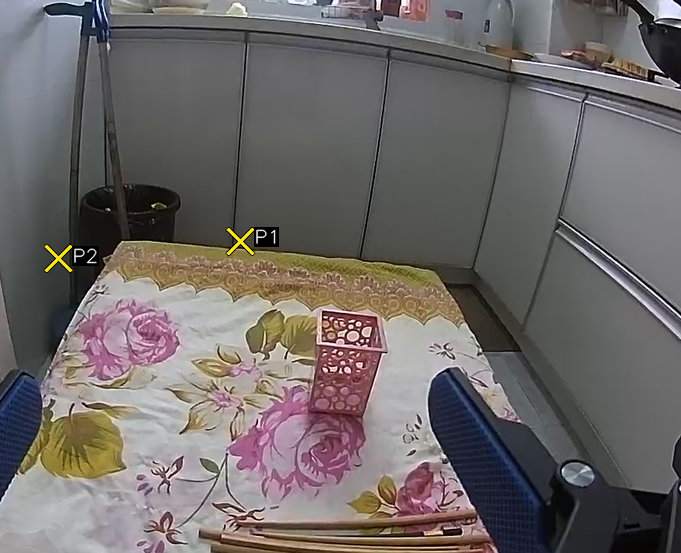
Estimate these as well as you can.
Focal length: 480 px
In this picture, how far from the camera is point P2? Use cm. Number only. 96.3
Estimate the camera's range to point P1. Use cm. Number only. 143.9
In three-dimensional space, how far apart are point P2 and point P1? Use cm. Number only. 58.9
